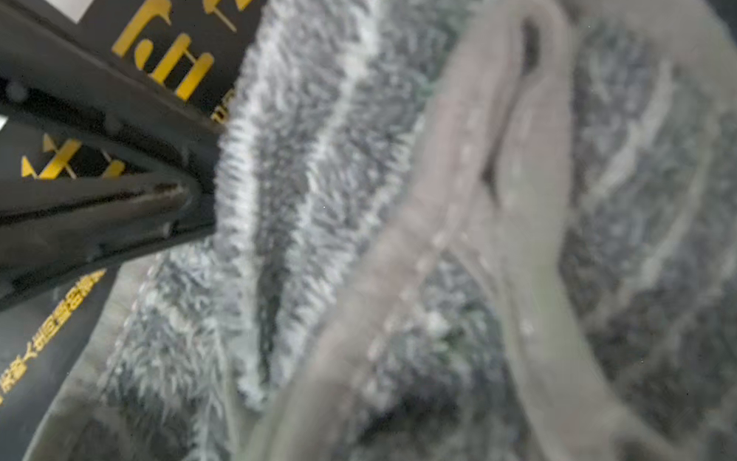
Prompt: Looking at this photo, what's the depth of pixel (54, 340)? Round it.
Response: 13 centimetres

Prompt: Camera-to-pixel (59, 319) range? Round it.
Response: 13 centimetres

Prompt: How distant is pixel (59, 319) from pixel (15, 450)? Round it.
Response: 4 centimetres

